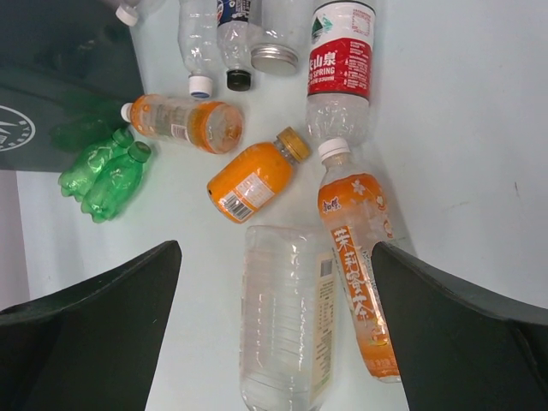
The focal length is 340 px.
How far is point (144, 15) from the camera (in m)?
0.570
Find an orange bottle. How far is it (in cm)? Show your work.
Location: (259, 173)
Edge pixels: (219, 210), (300, 137)
Size in pixels = sqrt((300 - 219)**2 + (210 - 137)**2) = 109 px
Actual size ~ 11.6 cm
Distance from the camera = focal length * actual size / size in pixels = 340 * 11.6 / 109 = 36.2 cm
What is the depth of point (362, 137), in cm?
33.3
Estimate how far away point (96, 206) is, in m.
0.542
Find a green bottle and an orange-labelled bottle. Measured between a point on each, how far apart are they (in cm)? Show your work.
Green bottle: at (118, 180), depth ~ 51.9 cm
Orange-labelled bottle: at (210, 124), depth ~ 39.3 cm
Difference in the image plane ~ 17.7 cm
Depth difference = 51.9 - 39.3 = 12.6 cm
Straight-line distance = sqrt(difference in the image plane**2 + depth difference**2) = sqrt(17.7**2 + 12.6**2) = 21.7 cm
